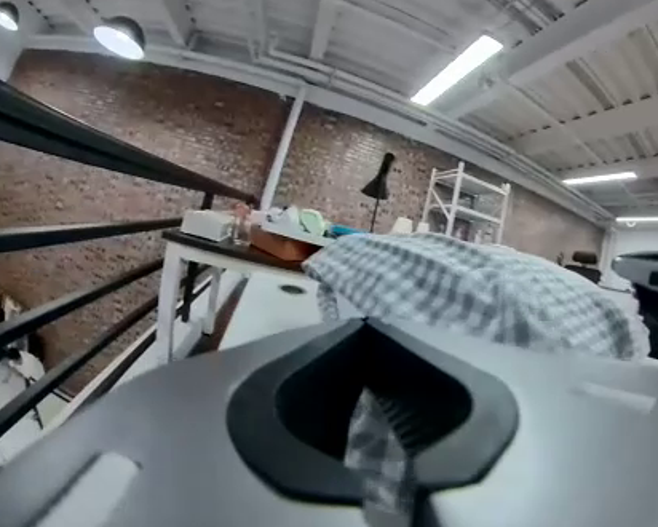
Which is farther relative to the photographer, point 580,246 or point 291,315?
point 580,246

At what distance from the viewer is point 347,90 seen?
8.025ft

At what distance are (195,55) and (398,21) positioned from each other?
8.361 ft

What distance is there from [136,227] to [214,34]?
3.425 metres

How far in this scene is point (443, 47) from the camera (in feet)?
4.538

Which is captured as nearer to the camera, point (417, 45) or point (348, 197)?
point (417, 45)

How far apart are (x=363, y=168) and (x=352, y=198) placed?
0.441 metres

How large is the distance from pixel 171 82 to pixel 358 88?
99.70 inches

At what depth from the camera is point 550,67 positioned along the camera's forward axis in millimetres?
1091

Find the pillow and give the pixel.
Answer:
(478, 286)

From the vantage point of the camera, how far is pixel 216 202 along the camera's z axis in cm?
282.4

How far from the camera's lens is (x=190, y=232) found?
80.4 centimetres

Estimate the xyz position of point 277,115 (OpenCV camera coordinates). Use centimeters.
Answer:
(-71.3, -184.4, 268.7)

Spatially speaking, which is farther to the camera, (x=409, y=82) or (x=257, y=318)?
(x=409, y=82)

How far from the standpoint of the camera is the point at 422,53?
1.850 metres

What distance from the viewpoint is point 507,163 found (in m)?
3.259

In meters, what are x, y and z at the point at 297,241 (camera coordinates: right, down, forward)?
(-0.110, -0.074, 0.855)

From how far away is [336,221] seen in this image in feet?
10.086
